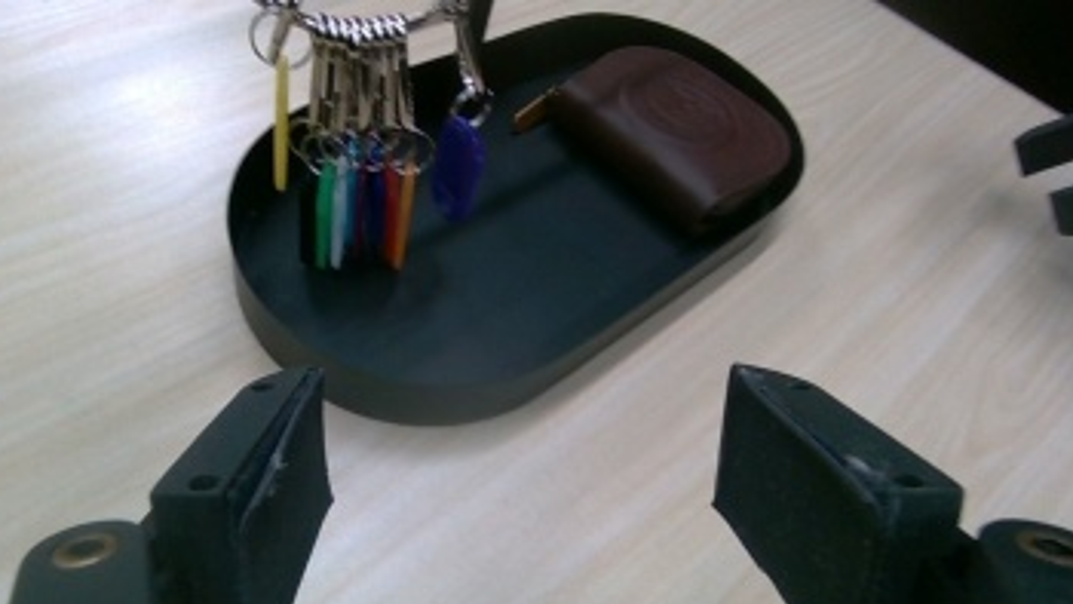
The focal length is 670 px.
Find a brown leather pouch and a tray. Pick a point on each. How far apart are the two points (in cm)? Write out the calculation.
Brown leather pouch: pixel (648, 111), depth: about 31.8 cm
Tray: pixel (439, 341), depth: about 26.2 cm
Offset across the image: about 14.9 cm
Depth offset = 31.8 - 26.2 = 5.6 cm
Straight-line distance = sqrt(offset across the image^2 + depth offset^2) = sqrt(14.9^2 + 5.6^2) = 15.9 cm
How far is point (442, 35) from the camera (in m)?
0.372
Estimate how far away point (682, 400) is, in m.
0.268
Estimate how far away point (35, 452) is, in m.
0.212
